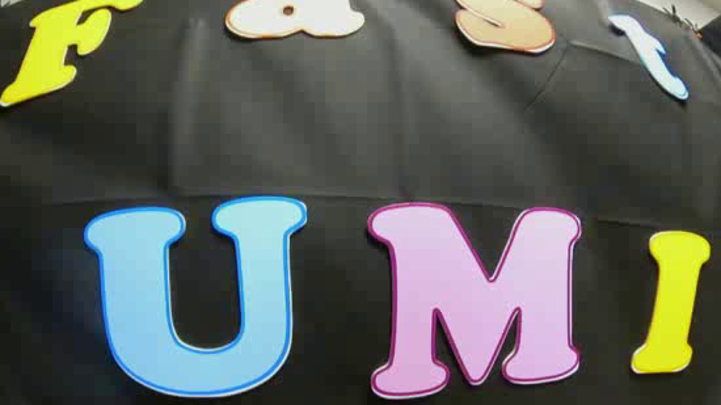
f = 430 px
Prompt: Find the distance between point (378, 250) and point (49, 46). Measure in meters.
Response: About 0.753 m.

Prompt: From this vantage point, how far off is point (560, 282), in meters?
Response: About 0.582 m.

Prompt: distance camera point (49, 46)
Measure in meters.
Response: About 0.601 m.

